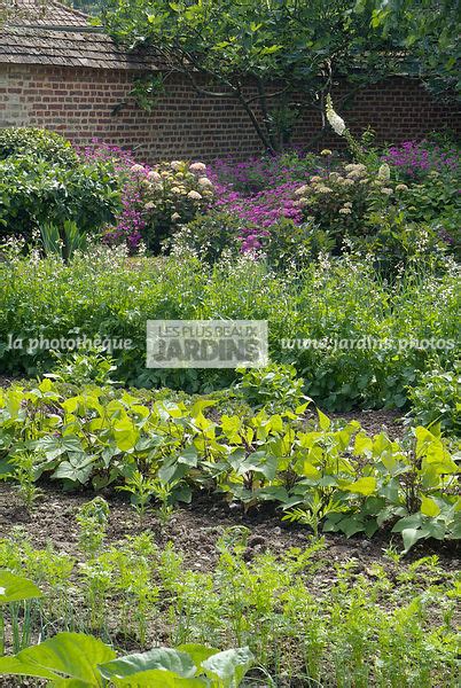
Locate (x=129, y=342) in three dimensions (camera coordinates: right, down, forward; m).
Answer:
(-0.63, -0.01, 6.76)

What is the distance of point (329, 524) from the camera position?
164 inches

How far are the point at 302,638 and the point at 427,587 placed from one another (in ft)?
2.21

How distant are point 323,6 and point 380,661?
13868mm

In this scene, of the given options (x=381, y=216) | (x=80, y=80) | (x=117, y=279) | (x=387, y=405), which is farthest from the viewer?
(x=80, y=80)

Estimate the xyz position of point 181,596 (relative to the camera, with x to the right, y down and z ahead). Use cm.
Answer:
(-14, 74, 318)

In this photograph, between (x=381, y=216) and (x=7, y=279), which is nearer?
(x=7, y=279)

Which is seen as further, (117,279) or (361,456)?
(117,279)

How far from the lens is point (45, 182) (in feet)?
31.8

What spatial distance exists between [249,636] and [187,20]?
12.6m

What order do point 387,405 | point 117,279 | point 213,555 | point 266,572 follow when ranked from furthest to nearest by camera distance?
point 117,279
point 387,405
point 213,555
point 266,572

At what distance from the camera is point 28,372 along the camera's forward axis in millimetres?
6785

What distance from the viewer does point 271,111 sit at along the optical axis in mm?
17062

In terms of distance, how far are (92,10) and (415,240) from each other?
11505 mm

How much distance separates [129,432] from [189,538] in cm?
62

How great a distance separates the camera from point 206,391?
6312mm

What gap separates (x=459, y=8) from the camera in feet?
18.1

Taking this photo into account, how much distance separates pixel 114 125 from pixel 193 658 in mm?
13267

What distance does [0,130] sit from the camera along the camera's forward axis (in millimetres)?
12336

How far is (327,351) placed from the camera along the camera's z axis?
632 centimetres

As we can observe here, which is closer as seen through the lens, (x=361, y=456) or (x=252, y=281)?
(x=361, y=456)

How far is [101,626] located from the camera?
3344 millimetres

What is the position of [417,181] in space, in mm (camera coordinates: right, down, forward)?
(2334, -2020, 13508)
